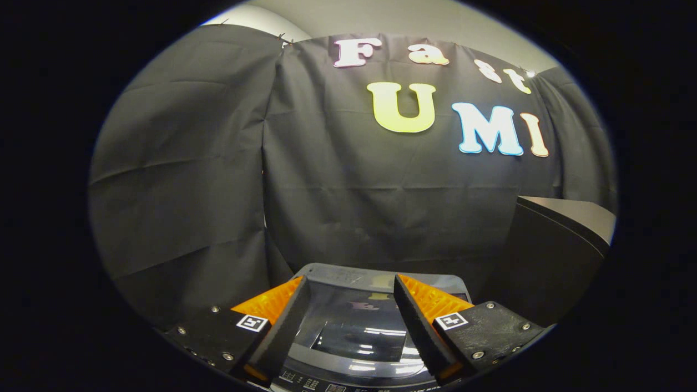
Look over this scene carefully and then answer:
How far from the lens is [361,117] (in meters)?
0.735

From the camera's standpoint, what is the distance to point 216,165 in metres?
0.525

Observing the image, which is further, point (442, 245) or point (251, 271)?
point (442, 245)

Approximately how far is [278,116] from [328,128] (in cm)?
23.9

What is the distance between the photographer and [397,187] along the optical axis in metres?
0.750

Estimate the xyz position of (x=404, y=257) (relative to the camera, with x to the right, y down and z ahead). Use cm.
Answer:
(26.2, 33.2, 78.2)

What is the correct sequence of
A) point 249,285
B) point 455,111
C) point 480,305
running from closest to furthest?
point 480,305, point 249,285, point 455,111

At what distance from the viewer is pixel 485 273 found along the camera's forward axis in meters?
0.686

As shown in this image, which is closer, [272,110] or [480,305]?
[480,305]

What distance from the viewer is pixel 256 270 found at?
2.016 ft

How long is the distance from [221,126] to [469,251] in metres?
1.264

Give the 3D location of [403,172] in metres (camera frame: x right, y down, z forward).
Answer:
(0.234, -0.118, 0.743)

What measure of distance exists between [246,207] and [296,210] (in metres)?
0.208

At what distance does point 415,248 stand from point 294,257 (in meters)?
0.564

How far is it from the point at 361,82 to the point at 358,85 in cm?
2.3

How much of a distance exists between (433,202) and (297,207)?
1.913ft

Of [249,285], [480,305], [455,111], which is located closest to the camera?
[480,305]

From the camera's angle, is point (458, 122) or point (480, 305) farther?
point (458, 122)

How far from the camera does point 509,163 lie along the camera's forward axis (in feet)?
1.964

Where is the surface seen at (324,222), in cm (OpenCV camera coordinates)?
(-10.3, 12.6, 75.8)

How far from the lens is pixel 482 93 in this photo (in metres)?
0.590

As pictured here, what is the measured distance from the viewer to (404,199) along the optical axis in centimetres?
75.2

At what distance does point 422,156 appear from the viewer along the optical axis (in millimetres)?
728
